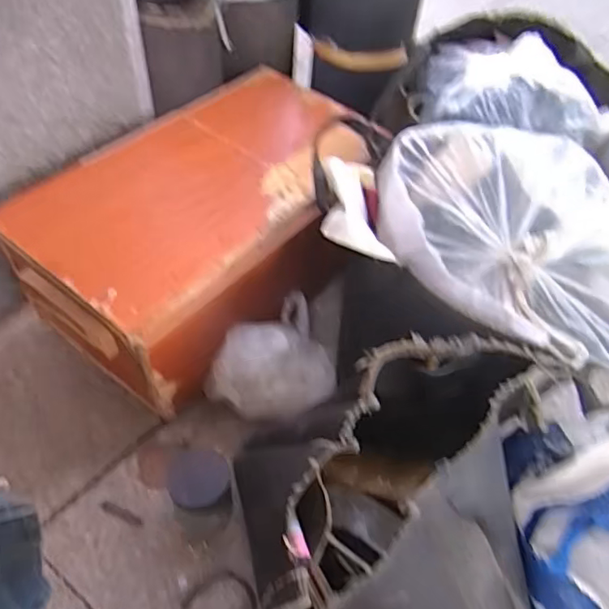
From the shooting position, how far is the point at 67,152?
0.719 meters

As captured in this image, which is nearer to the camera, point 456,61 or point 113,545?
point 113,545

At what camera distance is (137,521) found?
0.622 metres

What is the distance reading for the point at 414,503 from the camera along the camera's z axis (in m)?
0.415

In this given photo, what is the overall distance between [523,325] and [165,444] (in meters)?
0.433

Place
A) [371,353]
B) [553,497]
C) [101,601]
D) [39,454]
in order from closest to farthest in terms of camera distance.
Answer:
[371,353] → [553,497] → [101,601] → [39,454]

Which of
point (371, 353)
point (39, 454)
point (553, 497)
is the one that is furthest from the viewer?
point (39, 454)

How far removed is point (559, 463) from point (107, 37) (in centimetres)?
69.1

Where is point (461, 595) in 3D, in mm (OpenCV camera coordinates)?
(131, 244, 458)

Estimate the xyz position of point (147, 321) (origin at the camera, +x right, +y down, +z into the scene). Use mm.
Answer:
(-154, 17, 562)

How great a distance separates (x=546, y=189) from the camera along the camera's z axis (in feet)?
1.809

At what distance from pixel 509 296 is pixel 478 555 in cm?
23.0

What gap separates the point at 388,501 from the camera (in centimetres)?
55.8

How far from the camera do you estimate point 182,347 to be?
0.622 m

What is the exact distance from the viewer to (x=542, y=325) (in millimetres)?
511

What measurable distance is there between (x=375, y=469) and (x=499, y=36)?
0.598 metres

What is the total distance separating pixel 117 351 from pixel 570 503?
1.553 ft

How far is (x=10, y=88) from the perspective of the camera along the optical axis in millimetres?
633

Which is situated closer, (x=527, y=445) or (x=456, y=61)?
(x=527, y=445)

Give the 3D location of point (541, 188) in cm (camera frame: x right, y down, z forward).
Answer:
(23.5, -11.5, 55.3)

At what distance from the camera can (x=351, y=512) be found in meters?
0.560

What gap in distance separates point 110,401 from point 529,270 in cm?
51.2
